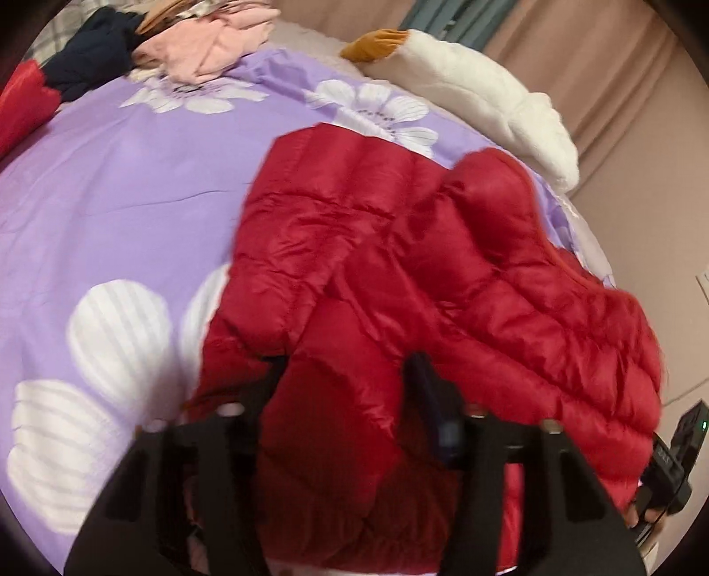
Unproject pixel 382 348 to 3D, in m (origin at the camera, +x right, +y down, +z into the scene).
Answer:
(0.011, 0.024, 0.112)

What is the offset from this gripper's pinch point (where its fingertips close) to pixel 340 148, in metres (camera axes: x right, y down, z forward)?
(-0.009, -0.117, 0.012)

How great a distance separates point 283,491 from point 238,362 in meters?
0.053

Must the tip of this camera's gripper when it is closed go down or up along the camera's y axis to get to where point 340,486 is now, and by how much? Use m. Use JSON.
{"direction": "down", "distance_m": 0.027}

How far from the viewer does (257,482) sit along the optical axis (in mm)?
62

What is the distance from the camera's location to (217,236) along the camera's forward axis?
0.148 m

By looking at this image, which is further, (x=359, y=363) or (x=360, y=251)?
(x=360, y=251)

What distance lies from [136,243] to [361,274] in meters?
0.133

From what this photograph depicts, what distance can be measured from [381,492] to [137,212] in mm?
200

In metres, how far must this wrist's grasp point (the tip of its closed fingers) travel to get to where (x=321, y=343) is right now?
0.034

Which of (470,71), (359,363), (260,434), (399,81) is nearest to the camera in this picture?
(260,434)

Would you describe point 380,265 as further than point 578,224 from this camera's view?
No

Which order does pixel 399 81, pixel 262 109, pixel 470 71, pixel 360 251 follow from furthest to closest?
pixel 399 81, pixel 470 71, pixel 262 109, pixel 360 251

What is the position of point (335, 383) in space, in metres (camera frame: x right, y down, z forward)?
(-0.007, 0.034, 0.093)

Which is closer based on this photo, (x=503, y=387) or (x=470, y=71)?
(x=503, y=387)

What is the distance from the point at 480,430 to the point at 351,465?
42 millimetres

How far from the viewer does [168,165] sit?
0.162 meters

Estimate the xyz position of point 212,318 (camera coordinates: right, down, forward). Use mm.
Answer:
(-69, 14, 116)

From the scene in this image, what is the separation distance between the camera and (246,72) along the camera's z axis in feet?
1.066

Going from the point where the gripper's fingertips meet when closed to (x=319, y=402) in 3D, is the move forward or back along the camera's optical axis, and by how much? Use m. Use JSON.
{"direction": "back", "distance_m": 0.044}

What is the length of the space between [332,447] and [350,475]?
1.1cm

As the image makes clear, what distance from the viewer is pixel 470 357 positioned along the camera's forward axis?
11.0 centimetres

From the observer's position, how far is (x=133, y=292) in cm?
10.6

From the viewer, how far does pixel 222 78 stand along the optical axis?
31.5cm

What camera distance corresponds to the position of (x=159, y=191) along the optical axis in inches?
5.75

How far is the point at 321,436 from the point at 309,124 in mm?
338

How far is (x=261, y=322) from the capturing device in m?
0.105
